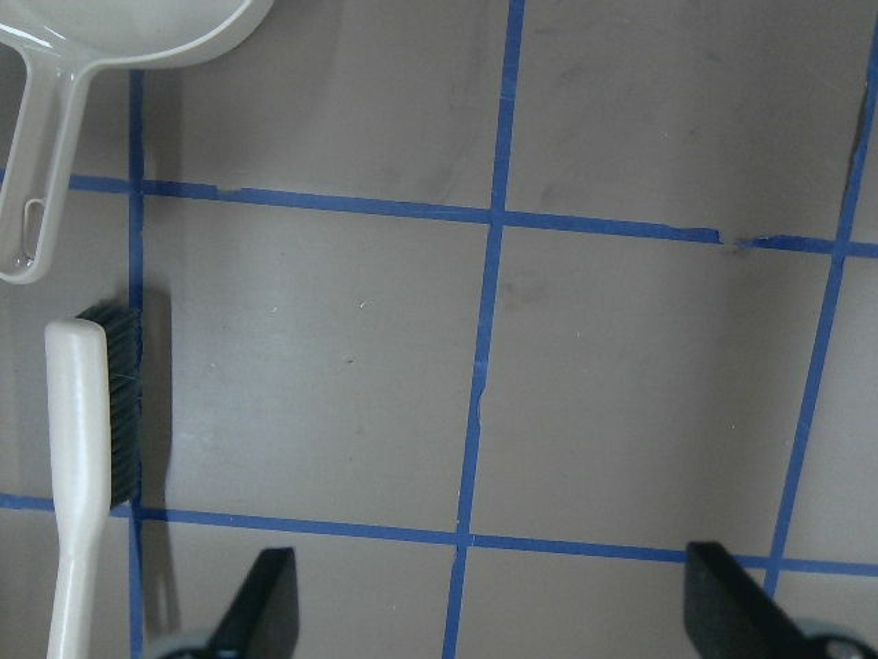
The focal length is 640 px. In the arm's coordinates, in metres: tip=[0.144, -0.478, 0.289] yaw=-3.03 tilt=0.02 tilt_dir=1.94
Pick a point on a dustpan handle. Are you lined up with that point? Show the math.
Dustpan handle: pixel (52, 103)
Going straight down, the gripper lands at: (460, 361)
Offset right in the picture ≈ -0.221 m
Offset up in the picture ≈ 0.165 m
Picture right, in the arm's axes = (cos(yaw), sin(yaw)) = (cos(-3.03), sin(-3.03)) = (-0.994, -0.111)
Picture up, in the arm's axes = (-sin(yaw), cos(yaw)) = (0.111, -0.994)
Move = offset right × picture right + offset up × picture up = -0.221 × (-0.994, -0.111) + 0.165 × (0.111, -0.994) = (0.238, -0.139) m
New position = tip + move = (0.144, -0.478) + (0.238, -0.139) = (0.382, -0.617) m
Distance to move = √(0.238² + (-0.139)²) = 0.276 m
Lined up (within 0.02 m)? 0.276 ≥ 0.02, so no
